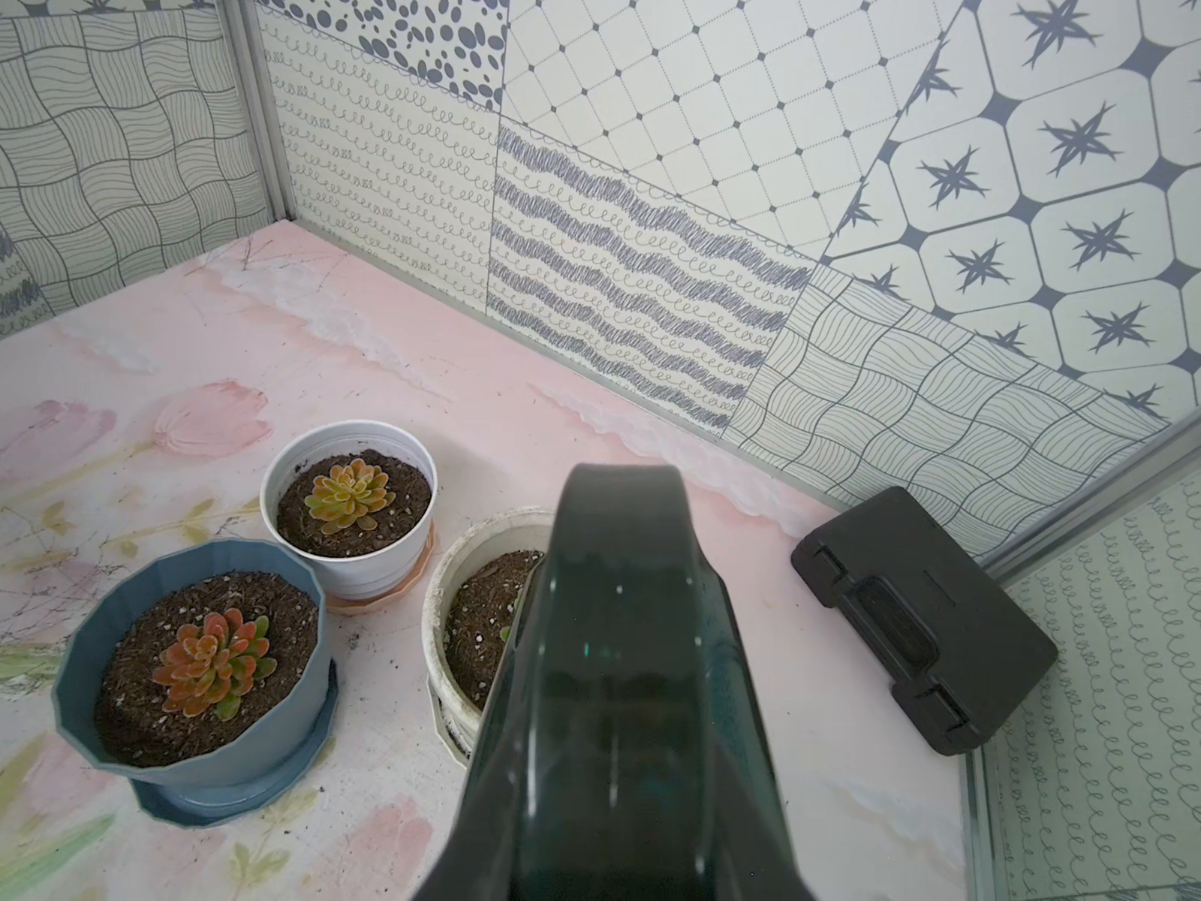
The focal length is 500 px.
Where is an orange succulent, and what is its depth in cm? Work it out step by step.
Pixel: (217, 661)
Edges: (178, 630), (247, 692)
Apparent span = sqrt((247 - 178)^2 + (692 - 630)^2) = 93 px
True span ≈ 6.1 cm
Depth = focal length * true span / apparent span = 500 * 6.1 / 93 = 32.8 cm
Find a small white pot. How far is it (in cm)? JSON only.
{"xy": [362, 577], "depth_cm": 40.0}
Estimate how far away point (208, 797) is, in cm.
35.5
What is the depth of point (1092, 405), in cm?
53.2
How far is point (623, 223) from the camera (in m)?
0.626
